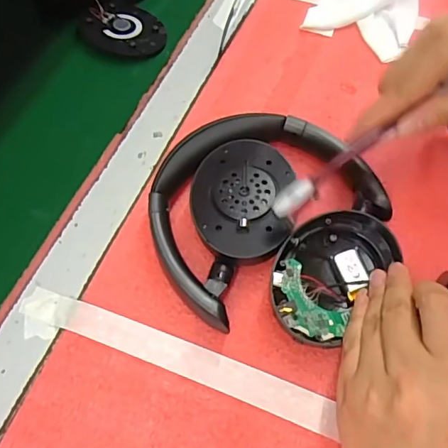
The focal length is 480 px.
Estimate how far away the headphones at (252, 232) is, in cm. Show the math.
Opposite edges: (148, 215), (392, 215)
True span ≈ 16.3 cm
Span in pixels = 392 − 148 = 244 px
Depth = focal length × true span / span in pixels = 480 × 16.3 / 244 = 32.1 cm
